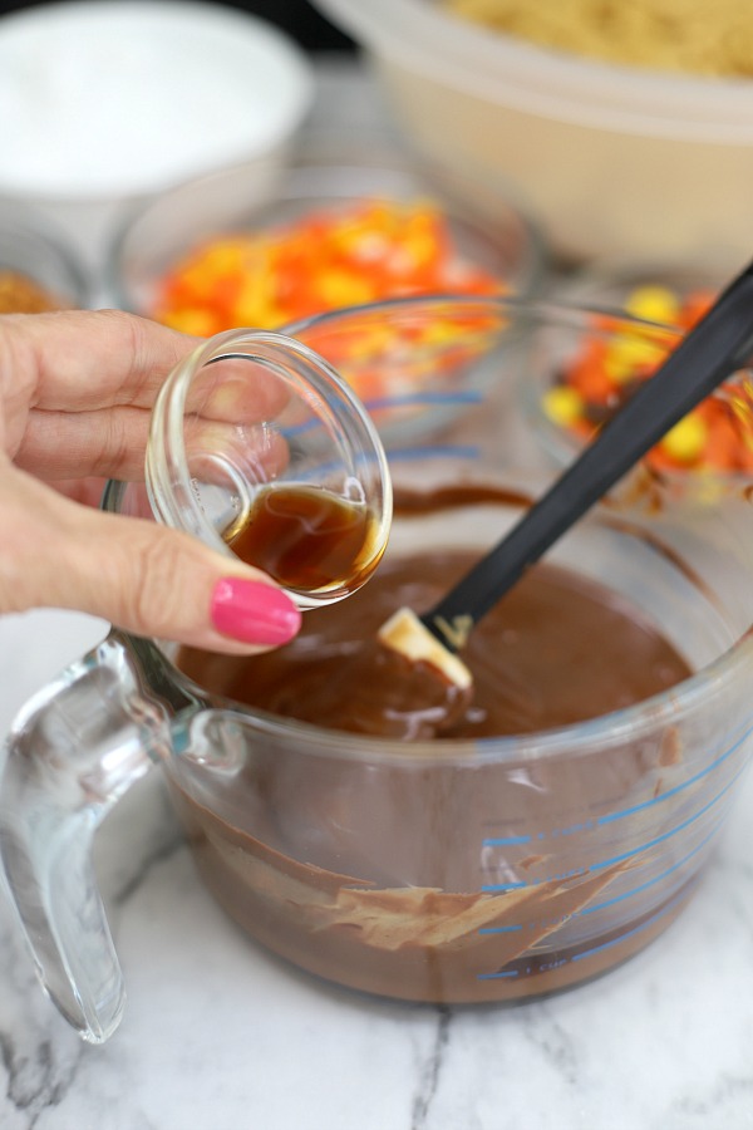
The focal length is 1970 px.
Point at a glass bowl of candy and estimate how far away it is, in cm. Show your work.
Location: (319, 240)
Opposite edges: (112, 259), (534, 225)
Span in pixels = sqrt((534 - 112)^2 + (259 - 225)^2) = 423 px
True span ≈ 15.5 cm
Depth = focal length * true span / span in pixels = 1970 * 15.5 / 423 = 72.2 cm
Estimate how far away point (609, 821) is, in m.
0.437
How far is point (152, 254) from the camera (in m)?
0.727
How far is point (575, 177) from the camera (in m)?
0.673
